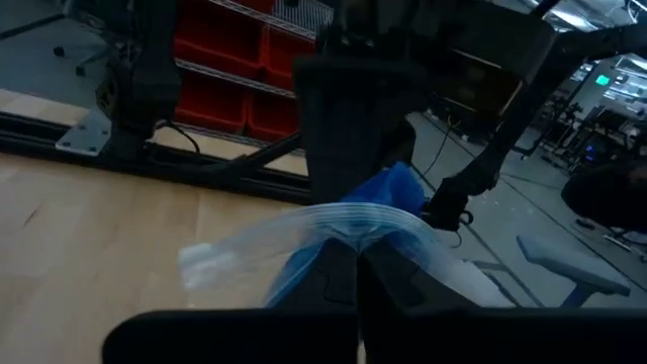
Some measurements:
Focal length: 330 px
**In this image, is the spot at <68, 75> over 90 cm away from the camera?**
Yes.

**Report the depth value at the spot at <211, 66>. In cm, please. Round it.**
173

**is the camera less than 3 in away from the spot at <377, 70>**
No.

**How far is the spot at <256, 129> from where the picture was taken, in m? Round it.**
1.80

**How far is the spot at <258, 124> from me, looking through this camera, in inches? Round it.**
72

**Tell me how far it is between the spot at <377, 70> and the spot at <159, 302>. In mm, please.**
313

